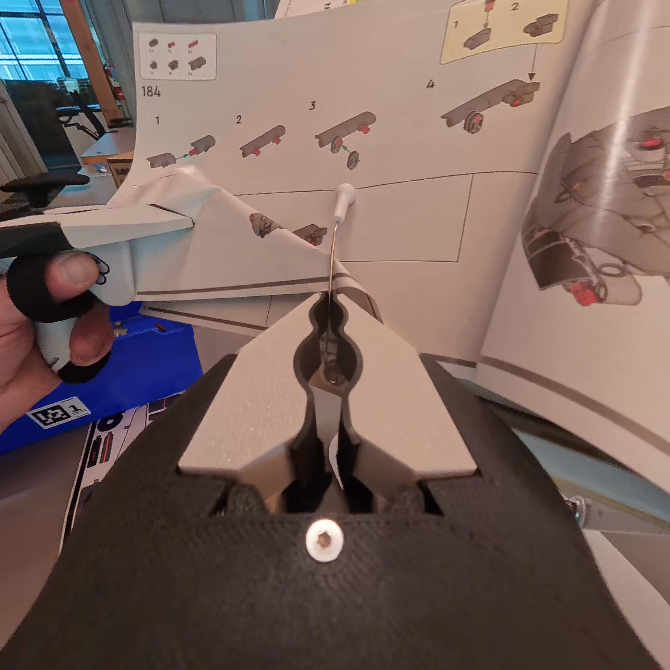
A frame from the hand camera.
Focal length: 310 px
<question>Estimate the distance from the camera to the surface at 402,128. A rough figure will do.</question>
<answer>Around 6 inches</answer>
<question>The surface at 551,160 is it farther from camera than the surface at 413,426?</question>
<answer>Yes</answer>
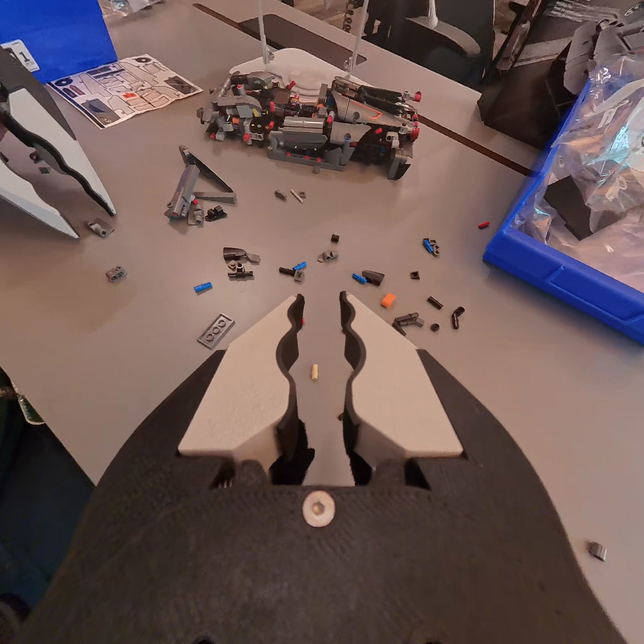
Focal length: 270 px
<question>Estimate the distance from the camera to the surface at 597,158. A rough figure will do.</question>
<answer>Around 9 inches</answer>
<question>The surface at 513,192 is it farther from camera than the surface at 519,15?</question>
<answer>No</answer>
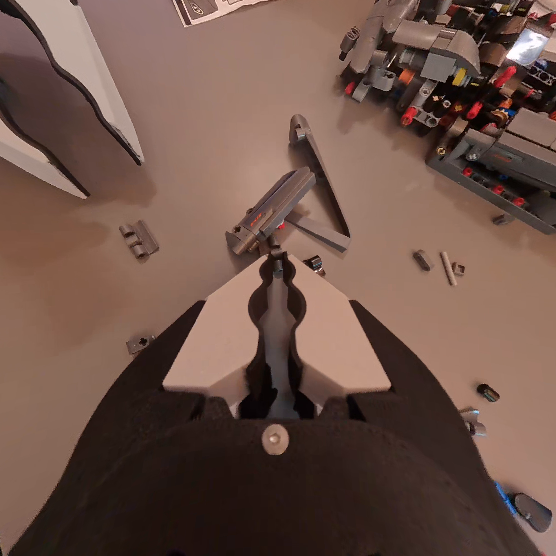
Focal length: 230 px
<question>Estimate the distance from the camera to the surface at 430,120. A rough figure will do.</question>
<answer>Around 6 inches</answer>
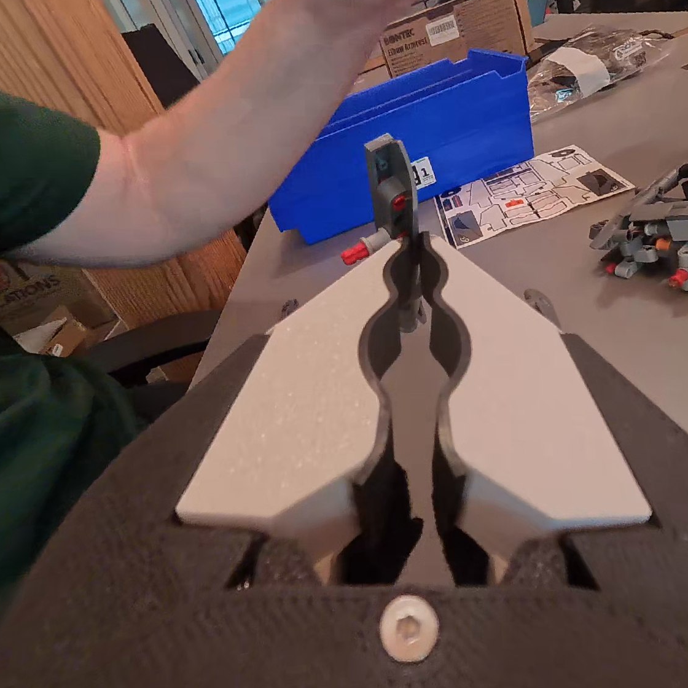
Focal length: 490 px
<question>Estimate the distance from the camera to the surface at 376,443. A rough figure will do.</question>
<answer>Around 3 inches</answer>
